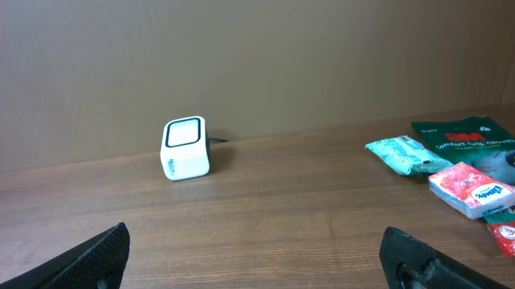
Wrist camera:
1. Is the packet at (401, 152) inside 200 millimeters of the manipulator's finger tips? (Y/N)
N
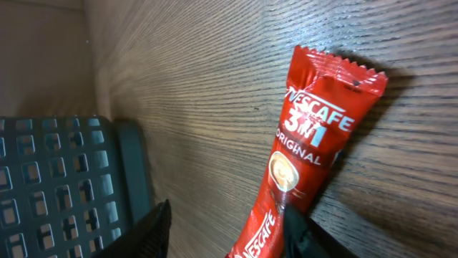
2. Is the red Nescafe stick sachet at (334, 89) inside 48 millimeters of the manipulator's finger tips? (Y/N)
N
